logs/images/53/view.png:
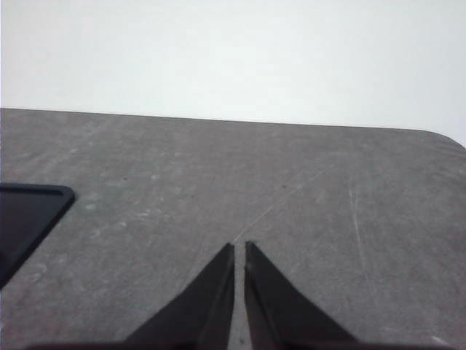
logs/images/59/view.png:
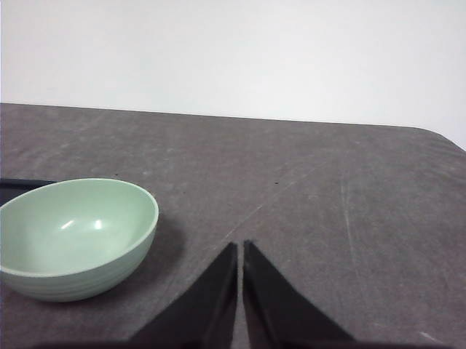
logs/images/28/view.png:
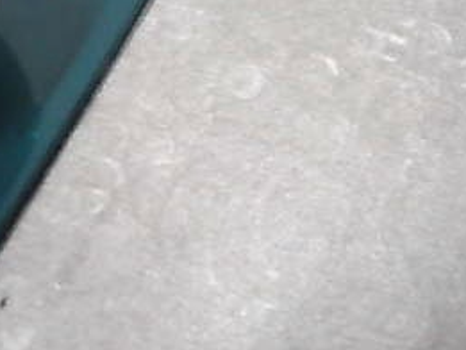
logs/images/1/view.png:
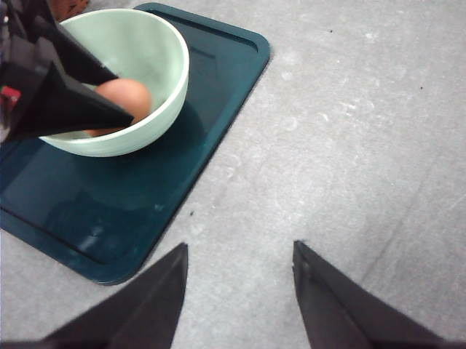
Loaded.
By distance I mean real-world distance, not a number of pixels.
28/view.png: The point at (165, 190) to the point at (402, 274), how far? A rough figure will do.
Looks like 8 cm.
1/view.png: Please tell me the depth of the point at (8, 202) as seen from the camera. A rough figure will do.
I'd say 26 cm.
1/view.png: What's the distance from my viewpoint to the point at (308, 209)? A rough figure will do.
Estimated at 25 cm.
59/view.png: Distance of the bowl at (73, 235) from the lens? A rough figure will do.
It's 34 cm away.
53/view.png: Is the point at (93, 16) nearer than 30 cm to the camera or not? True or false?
false
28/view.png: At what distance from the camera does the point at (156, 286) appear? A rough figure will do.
It's about 25 cm away.
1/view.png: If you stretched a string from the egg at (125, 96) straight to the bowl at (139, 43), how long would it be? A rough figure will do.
Somewhere around 6 cm.
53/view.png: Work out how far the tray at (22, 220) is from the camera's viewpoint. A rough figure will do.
It's roughly 36 cm from the lens.
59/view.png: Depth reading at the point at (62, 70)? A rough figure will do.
About 68 cm from the camera.
